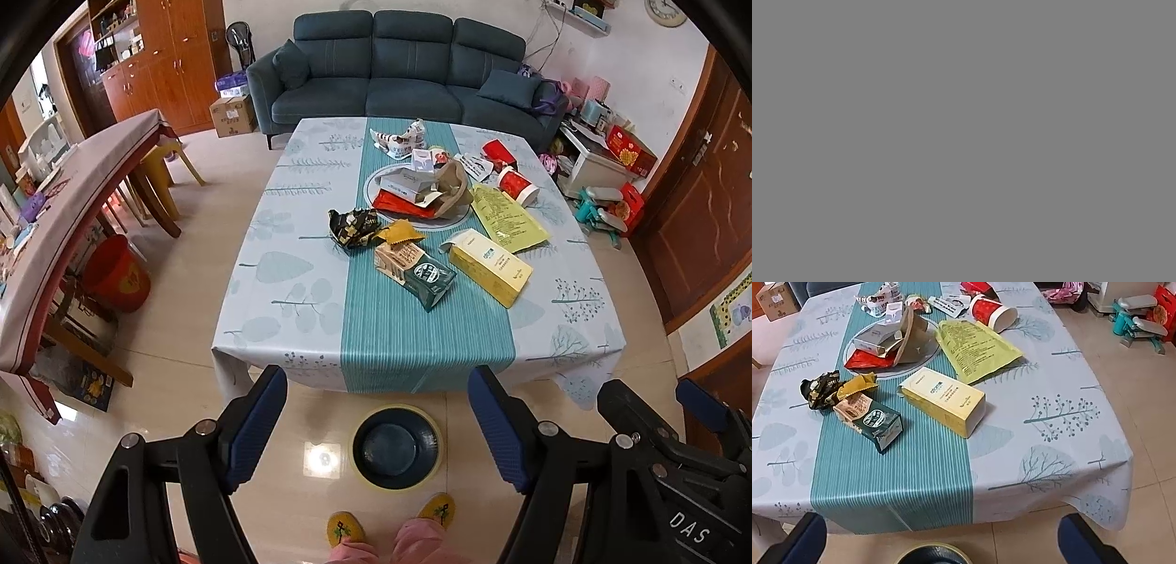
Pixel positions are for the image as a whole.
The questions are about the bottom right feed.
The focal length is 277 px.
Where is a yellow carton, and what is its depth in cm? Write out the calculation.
Position in the image: (946, 399)
Edges: (931, 416), (955, 380)
Size in pixels = √((955 − 931)² + (416 − 380)²) = 43 px
Actual size ≈ 6.3 cm
Depth = focal length × actual size ÷ size in pixels = 277 × 6.3 ÷ 43 = 40.6 cm
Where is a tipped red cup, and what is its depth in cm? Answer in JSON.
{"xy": [993, 311], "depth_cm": 47.0}
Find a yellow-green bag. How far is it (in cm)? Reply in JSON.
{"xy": [977, 345], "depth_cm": 45.4}
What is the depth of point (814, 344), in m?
0.562
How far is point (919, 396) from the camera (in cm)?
38.4
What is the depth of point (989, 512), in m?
0.425
